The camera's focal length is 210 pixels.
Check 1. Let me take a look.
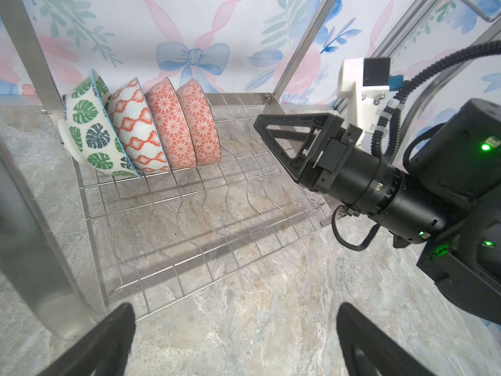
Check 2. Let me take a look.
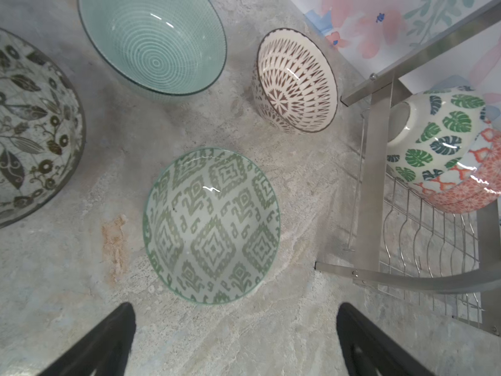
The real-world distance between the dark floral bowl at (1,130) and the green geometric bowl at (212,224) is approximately 0.180 meters.
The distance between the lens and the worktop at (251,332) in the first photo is 0.283 meters.
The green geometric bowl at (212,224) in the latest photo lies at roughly 0.221 meters from the camera.
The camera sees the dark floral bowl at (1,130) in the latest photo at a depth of 0.146 meters.
